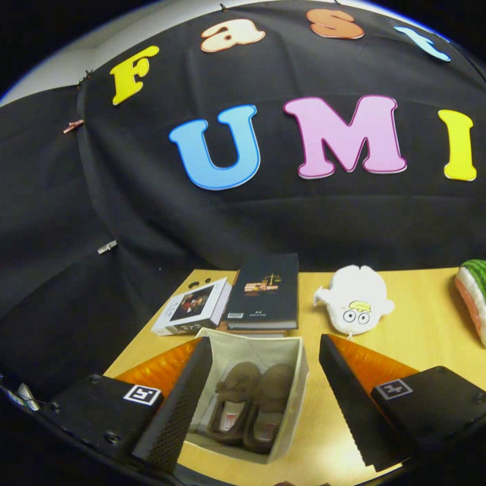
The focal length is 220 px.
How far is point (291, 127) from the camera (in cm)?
55.9
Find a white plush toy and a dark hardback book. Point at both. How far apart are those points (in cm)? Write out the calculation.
White plush toy: pixel (355, 295), depth ~ 45.8 cm
Dark hardback book: pixel (262, 304), depth ~ 48.3 cm
Gap in the image plane ~ 20.9 cm
Depth gap = 48.3 - 45.8 = 2.5 cm
Straight-line distance = sqrt(gap in the image plane**2 + depth gap**2) = sqrt(20.9**2 + 2.5**2) = 21.0 cm
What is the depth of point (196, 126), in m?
0.59
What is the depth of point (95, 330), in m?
0.71
